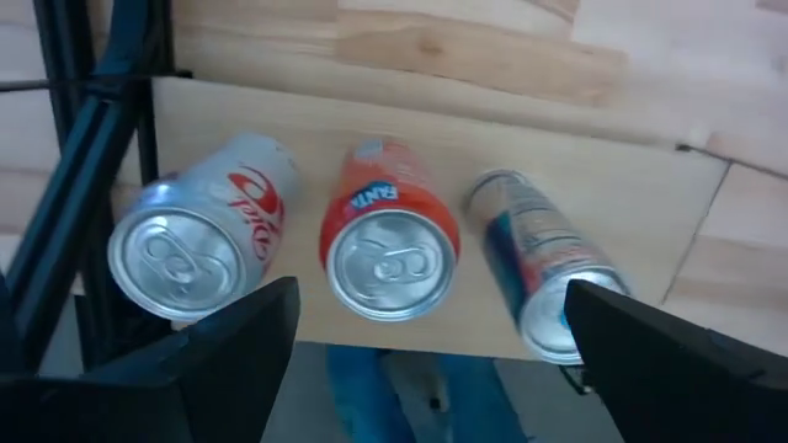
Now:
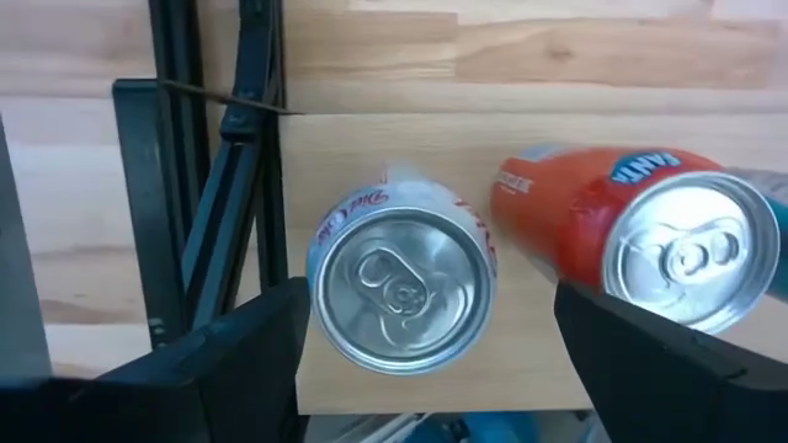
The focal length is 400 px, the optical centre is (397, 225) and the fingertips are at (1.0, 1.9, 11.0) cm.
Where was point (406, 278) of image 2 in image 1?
[180, 257]
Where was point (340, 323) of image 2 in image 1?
[134, 277]
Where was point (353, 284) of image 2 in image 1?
[143, 254]
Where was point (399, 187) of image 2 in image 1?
[186, 188]
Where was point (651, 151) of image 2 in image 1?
[387, 184]
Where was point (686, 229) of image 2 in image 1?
[391, 247]
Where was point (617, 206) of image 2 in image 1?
[343, 223]
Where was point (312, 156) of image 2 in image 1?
[183, 116]
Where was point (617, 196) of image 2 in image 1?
[346, 216]
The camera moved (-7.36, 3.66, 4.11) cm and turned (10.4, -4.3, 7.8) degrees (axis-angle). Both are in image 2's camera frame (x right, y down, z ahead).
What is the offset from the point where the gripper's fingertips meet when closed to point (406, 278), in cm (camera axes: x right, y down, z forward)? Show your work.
Same point in image 1: (180, 257)
Lens distortion: small
With the camera's turn undone = (180, 257) rotated by (-10.4, 4.3, -7.8) degrees = (221, 357)
Parallax in x = 221 − 406 = -185 px
Pixels from centre = 221 − 397 = -176 px
Depth = (focal length × move right − pixels from centre × move ahead) ÷ parallax = (400 × (-7.36) − (-176) × 4.11) ÷ (-185) = (-2944 − (-723.36)) ÷ (-185) = -2220.64 ÷ (-185) = 12.0 cm
Right of the camera = (x − centre x) × depth ÷ focal length = (406 − 397) × 12.0 ÷ 400 = 0.3 cm
Down from the camera = (y − centre y) × depth ÷ focal length = (278 − 225) × 12.0 ÷ 400 = 1.6 cm
Offset = (right, down, depth) − fingertips = (0.3, 1.6, 12.0) − (1.0, 1.9, 11.0) = (-0.7, -0.3, 1.0) cm
Would closing now pinch that exact spot? maybe
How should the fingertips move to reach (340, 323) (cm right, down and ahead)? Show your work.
Same point in image 1: (134, 277)
Lens distortion: small
With the camera's turn undone = (134, 277) rotated by (-10.4, 4.3, -7.8) degrees = (178, 383)
Parallax in x = 178 − 340 = -162 px
Pixels from centre = 178 − 397 = -219 px
Depth = (focal length × move right − pixels from centre × move ahead) ÷ parallax = (400 × (-7.36) − (-219) × 4.11) ÷ (-162) = (-2944 − (-900.09)) ÷ (-162) = -2043.91 ÷ (-162) = 12.6 cm
Right of the camera = (x − centre x) × depth ÷ focal length = (340 − 397) × 12.6 ÷ 400 = -1.8 cm
Down from the camera = (y − centre y) × depth ÷ focal length = (323 − 225) × 12.6 ÷ 400 = 3.1 cm
Offset = (right, down, depth) − fingertips = (-1.8, 3.1, 12.6) − (1.0, 1.9, 11.0) = (-2.8, 1.2, 1.6) cm
Would closing now pinch that exact spot? maybe
